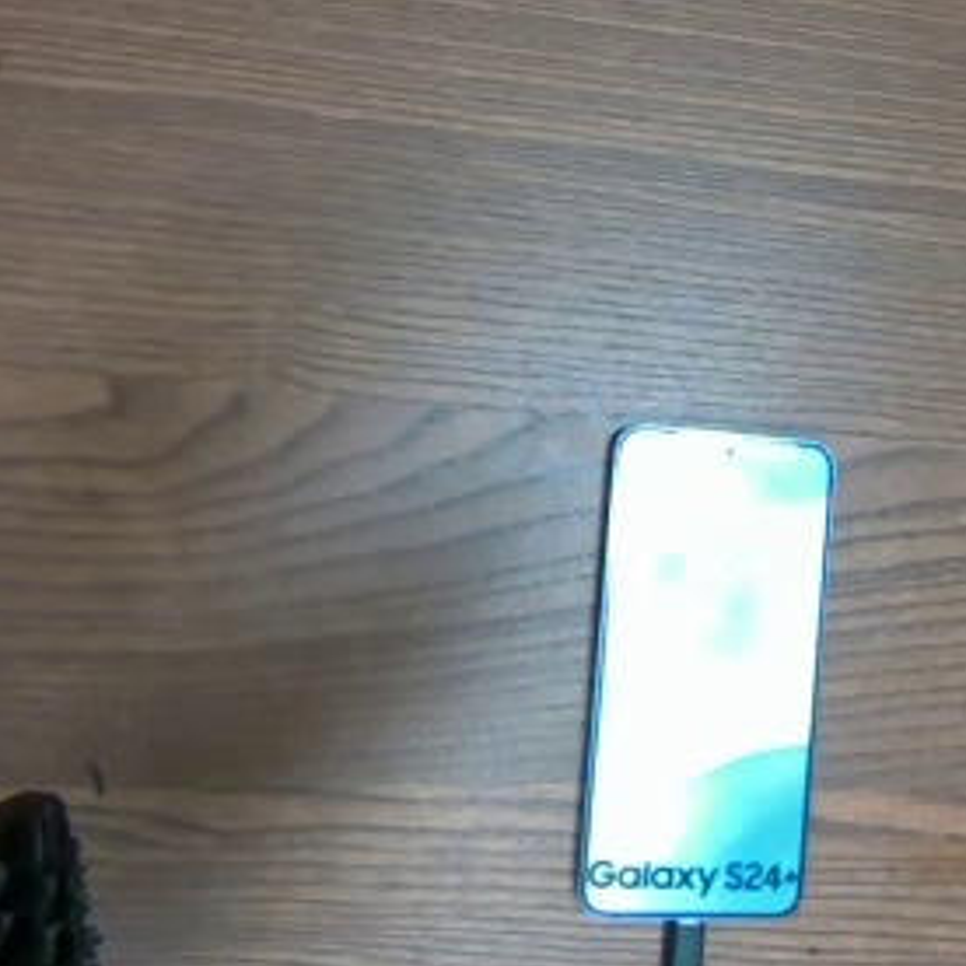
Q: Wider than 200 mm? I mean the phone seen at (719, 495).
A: No.
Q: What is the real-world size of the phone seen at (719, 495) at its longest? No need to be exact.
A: 16 cm.
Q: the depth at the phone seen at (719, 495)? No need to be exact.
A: 37 cm.
